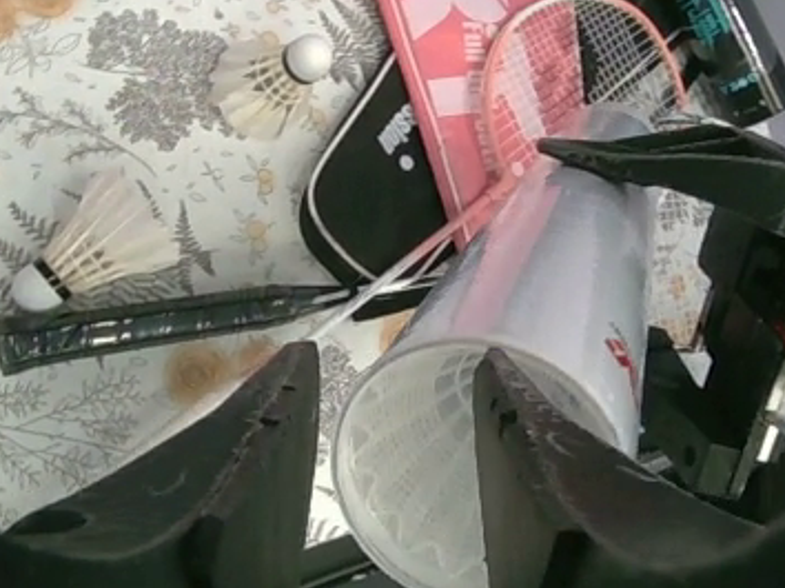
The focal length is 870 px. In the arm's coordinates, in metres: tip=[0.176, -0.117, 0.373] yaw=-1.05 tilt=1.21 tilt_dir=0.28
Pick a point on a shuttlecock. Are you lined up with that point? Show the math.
Shuttlecock: pixel (260, 74)
Spot straight below the gripper: (16, 441)
Error right in the picture ≈ 0.103 m
Error up in the picture ≈ 0.219 m
Picture right, in the arm's axes = (cos(yaw), sin(yaw)) = (cos(-1.05), sin(-1.05)) = (0.498, -0.867)
Picture up, in the arm's axes = (-sin(yaw), cos(yaw)) = (0.867, 0.498)
Move = error right × picture right + error up × picture up = 0.103 × (0.498, -0.867) + 0.219 × (0.867, 0.498) = (0.241, 0.020) m
Goal = tip + move = (0.176, -0.117) + (0.241, 0.020) = (0.417, -0.097) m
Distance to move = √(0.241² + 0.020²) = 0.242 m
Lined up (within 0.02 m)? 0.242 ≥ 0.02, so no
